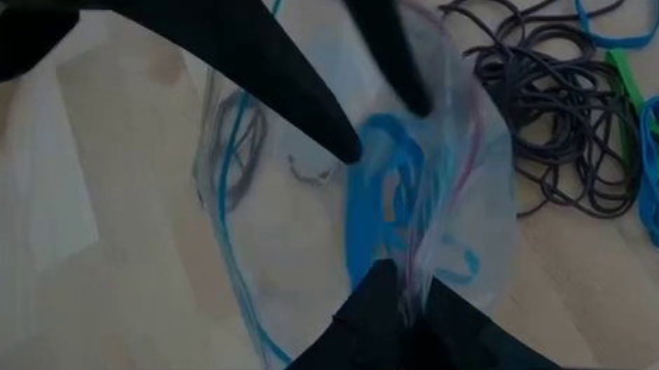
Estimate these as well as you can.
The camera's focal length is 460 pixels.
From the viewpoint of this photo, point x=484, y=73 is 256 mm away.
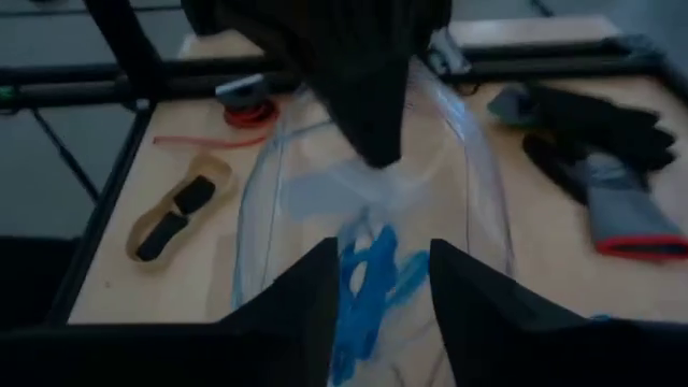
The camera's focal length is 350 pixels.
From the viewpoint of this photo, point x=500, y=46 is 542 mm away.
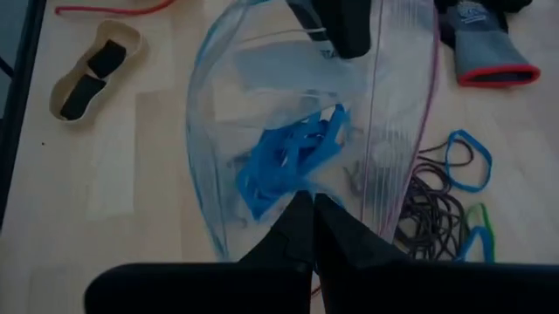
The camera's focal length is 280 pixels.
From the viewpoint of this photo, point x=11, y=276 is 241 mm away.
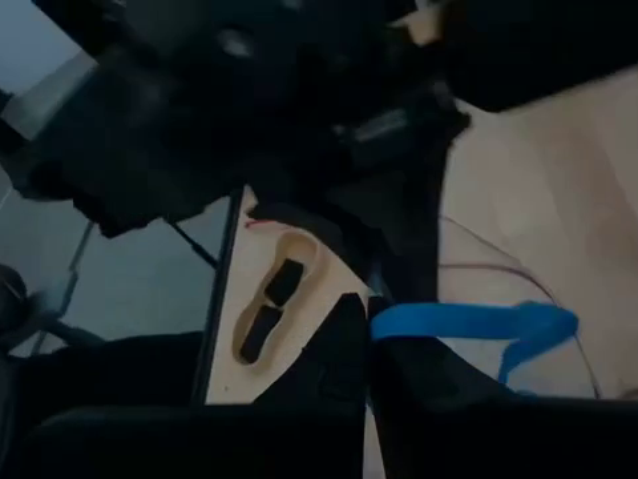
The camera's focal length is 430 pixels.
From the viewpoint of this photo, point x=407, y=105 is 128 mm away.
